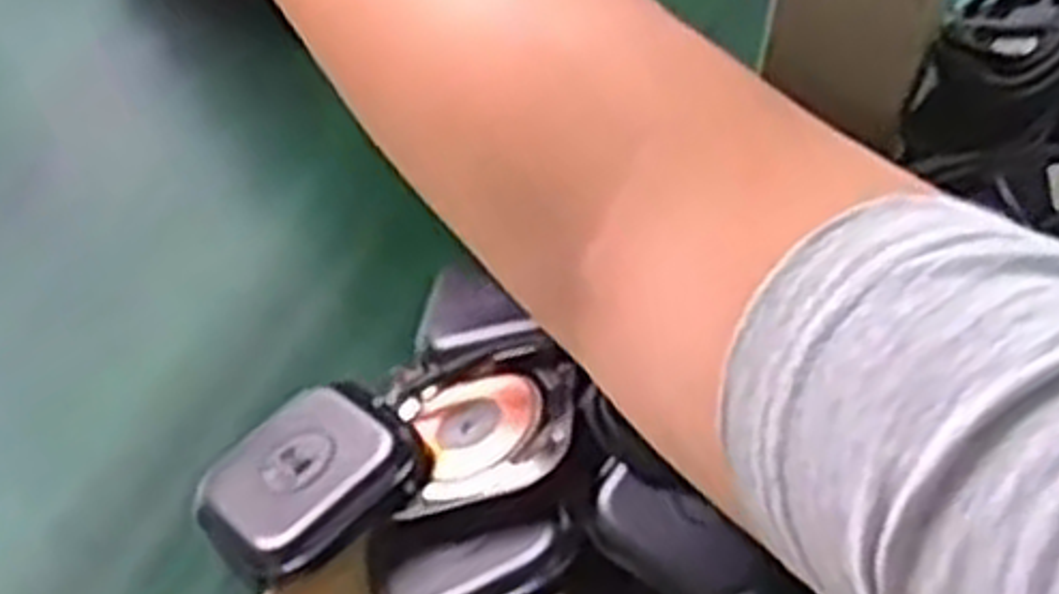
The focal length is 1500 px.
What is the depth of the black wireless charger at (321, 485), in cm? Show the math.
Edge pixels: (220, 556), (396, 417)
Real size: about 6.3 cm
Size in pixels = sqrt((396 - 220)^2 + (556 - 417)^2) = 224 px
Depth = focal length * real size / size in pixels = 1500 * 6.3 / 224 = 42.2 cm
